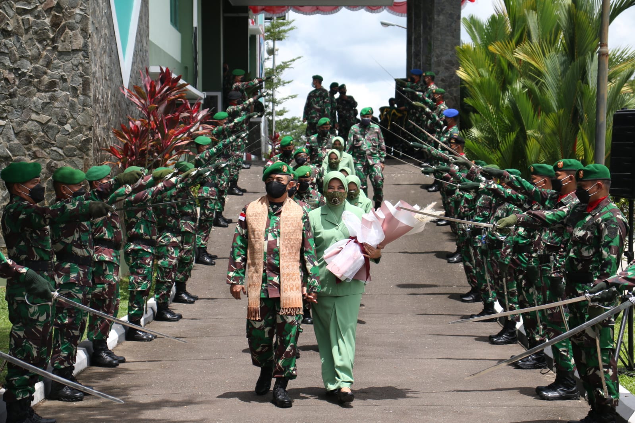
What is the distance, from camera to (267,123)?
43281mm

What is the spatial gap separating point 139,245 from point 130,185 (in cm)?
240

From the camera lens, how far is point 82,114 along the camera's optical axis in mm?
12023

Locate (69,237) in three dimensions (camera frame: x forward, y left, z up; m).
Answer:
(7.01, 2.21, -0.24)

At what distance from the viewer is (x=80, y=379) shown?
776 cm

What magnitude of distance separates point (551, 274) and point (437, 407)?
1.76 metres

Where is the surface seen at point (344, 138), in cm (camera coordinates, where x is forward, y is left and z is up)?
(2386, -81, 222)

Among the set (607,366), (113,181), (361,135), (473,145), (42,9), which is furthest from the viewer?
(361,135)

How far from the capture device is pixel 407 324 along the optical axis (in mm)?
11031

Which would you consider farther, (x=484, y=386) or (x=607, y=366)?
(x=484, y=386)

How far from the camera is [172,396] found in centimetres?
714

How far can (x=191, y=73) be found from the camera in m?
22.5

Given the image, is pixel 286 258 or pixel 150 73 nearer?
pixel 286 258

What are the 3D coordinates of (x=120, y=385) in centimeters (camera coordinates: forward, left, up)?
(756, 189, -167)

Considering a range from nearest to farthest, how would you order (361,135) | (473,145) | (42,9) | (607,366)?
1. (607,366)
2. (42,9)
3. (473,145)
4. (361,135)

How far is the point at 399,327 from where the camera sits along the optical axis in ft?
35.3

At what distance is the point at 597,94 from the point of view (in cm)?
1026

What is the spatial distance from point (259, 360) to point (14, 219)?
2.41m

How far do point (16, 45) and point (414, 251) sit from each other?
871 cm

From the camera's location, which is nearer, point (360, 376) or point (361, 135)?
point (360, 376)

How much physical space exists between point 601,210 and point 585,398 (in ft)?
6.37

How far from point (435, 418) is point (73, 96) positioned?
26.3ft

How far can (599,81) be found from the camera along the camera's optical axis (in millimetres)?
10156
